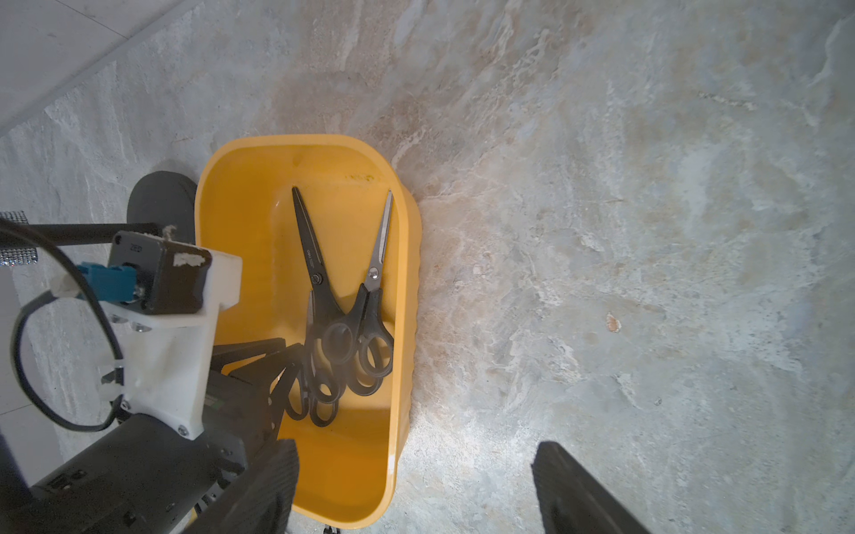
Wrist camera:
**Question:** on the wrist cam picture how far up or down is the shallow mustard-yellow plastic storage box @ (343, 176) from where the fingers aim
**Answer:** Should be 51 millimetres up.

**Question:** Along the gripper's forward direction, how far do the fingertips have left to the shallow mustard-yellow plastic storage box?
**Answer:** 190 millimetres.

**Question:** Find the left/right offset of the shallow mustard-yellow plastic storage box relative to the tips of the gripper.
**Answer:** About 60 millimetres left, I think.

